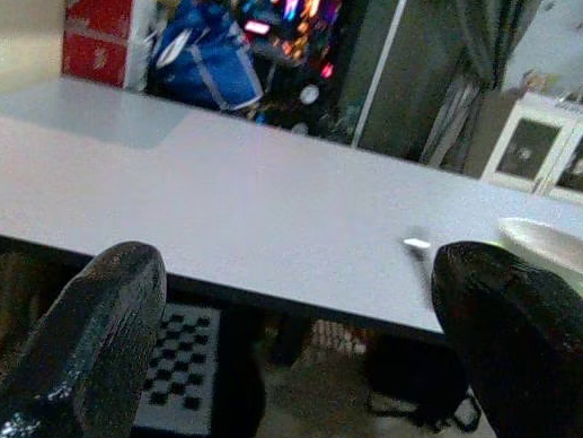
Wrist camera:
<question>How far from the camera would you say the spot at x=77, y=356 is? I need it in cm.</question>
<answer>about 5.9cm</answer>
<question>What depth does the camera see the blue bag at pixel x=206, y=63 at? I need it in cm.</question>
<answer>about 105.1cm</answer>
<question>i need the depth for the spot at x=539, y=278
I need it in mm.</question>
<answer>about 78mm</answer>
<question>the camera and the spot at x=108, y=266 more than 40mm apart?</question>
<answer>yes</answer>
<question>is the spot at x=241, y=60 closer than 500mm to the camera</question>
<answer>no</answer>
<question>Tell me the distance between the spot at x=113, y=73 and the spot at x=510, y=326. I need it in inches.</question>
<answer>about 42.2in</answer>
